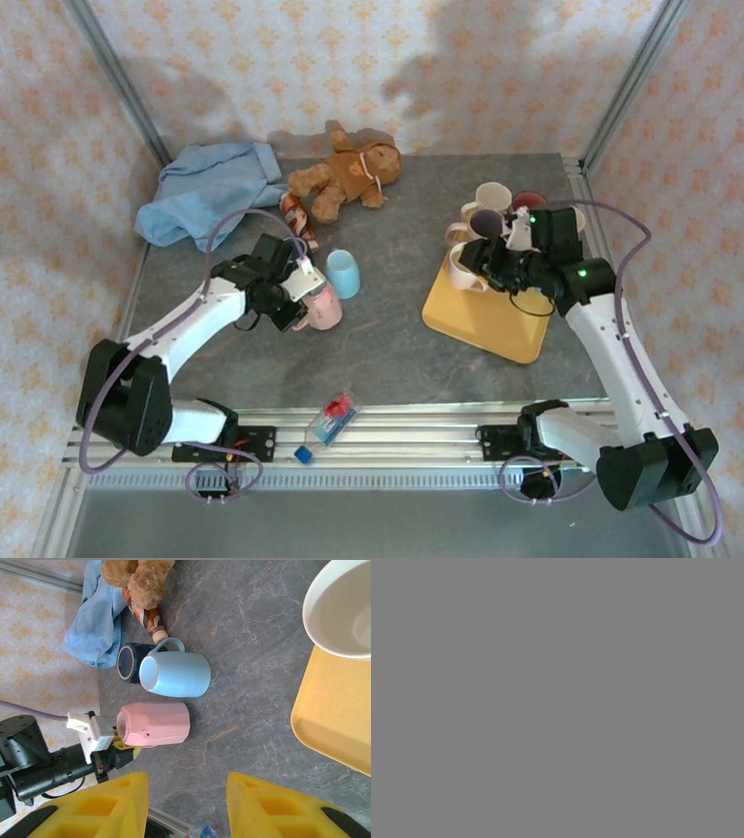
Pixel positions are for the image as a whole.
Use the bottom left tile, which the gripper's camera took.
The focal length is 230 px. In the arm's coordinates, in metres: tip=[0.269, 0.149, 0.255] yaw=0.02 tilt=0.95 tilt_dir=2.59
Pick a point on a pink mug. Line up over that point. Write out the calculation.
Pink mug: pixel (154, 725)
Where the gripper would land: (351, 728)
Error right in the image ≈ -0.249 m
Error up in the image ≈ -0.011 m
Image right, in the arm's axes = (cos(yaw), sin(yaw)) = (cos(0.02), sin(0.02)) = (1.000, 0.020)
Image up, in the arm's axes = (-sin(yaw), cos(yaw)) = (-0.020, 1.000)
Move = error right × image right + error up × image up = -0.249 × (1.000, 0.020) + (-0.011) × (-0.020, 1.000) = (-0.249, -0.016) m
New position = tip + move = (0.269, 0.149) + (-0.249, -0.016) = (0.020, 0.133) m
Length of the move = √((-0.249)² + (-0.016)²) = 0.250 m
Lined up already (within 0.02 m)? 0.250 ≥ 0.02, so no
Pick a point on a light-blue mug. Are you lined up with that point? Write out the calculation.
Light-blue mug: pixel (176, 673)
Where the gripper would land: (351, 728)
Error right in the image ≈ -0.216 m
Error up in the image ≈ 0.073 m
Image right, in the arm's axes = (cos(yaw), sin(yaw)) = (cos(0.02), sin(0.02)) = (1.000, 0.020)
Image up, in the arm's axes = (-sin(yaw), cos(yaw)) = (-0.020, 1.000)
Move = error right × image right + error up × image up = -0.216 × (1.000, 0.020) + 0.073 × (-0.020, 1.000) = (-0.217, 0.069) m
New position = tip + move = (0.269, 0.149) + (-0.217, 0.069) = (0.052, 0.218) m
Length of the move = √((-0.217)² + 0.069²) = 0.228 m
Lined up (within 0.02 m)? 0.228 ≥ 0.02, so no
